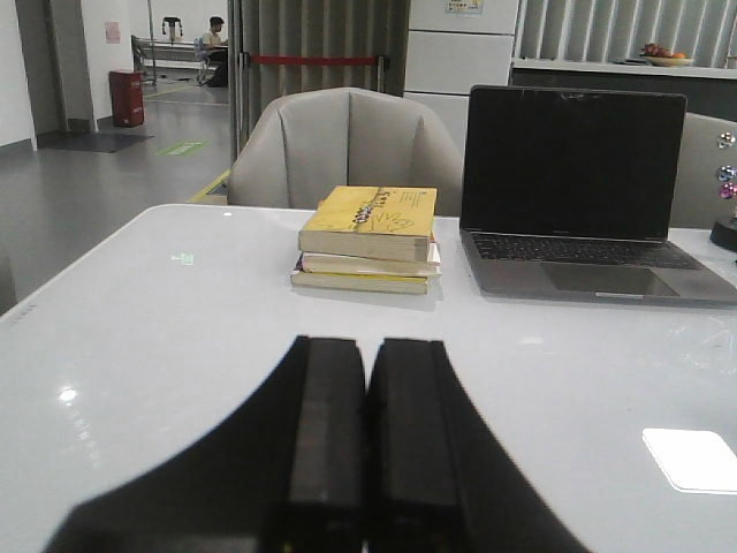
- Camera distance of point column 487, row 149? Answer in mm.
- Approximately 802 millimetres.
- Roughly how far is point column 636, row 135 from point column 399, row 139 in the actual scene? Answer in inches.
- It comes to 19.0 inches.
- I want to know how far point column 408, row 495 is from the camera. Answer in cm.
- Roughly 7.2 centimetres.
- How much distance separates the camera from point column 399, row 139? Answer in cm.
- Depth: 116.0 centimetres.
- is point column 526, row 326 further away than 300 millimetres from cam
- yes
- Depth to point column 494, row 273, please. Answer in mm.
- Estimated at 674 millimetres.
